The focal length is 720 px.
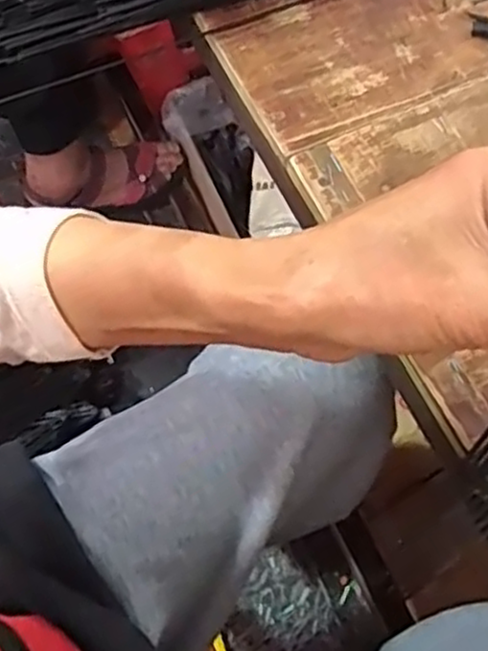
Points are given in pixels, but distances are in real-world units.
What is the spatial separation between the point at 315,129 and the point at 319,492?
0.835 feet

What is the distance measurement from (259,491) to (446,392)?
0.14m

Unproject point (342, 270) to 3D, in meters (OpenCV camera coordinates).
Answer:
(0.031, -0.019, 0.231)

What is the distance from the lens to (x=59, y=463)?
1.711 ft

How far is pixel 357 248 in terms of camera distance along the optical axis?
23.1 centimetres

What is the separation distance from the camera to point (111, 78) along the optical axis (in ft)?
3.81

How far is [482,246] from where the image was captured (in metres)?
0.23

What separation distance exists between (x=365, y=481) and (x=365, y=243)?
0.36 m

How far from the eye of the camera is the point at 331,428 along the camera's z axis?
0.50 m

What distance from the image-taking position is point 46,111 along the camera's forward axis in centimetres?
120.6

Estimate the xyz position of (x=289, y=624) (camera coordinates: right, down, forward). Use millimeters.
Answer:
(61, 386, 1064)

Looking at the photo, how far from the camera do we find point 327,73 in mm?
494

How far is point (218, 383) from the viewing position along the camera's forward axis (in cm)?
50.5

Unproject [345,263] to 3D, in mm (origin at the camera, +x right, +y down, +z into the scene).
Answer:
(32, -21, 231)

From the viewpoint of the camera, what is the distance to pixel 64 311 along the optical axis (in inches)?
11.78

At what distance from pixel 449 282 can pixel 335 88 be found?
31.0 centimetres

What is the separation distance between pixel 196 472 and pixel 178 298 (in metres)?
0.25

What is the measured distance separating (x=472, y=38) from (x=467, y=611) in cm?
40.1
